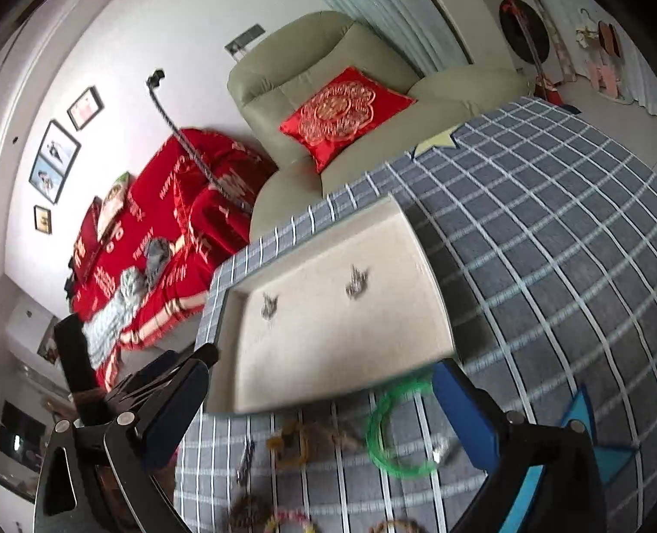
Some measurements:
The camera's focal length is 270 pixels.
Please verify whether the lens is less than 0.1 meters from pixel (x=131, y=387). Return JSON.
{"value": false}

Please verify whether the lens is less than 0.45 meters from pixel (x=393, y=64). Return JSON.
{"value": false}

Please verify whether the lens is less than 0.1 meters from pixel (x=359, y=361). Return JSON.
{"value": false}

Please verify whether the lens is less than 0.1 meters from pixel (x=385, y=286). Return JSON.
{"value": false}

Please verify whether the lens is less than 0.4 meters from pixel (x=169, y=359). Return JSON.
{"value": true}

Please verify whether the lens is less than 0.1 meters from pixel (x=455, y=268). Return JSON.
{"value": false}

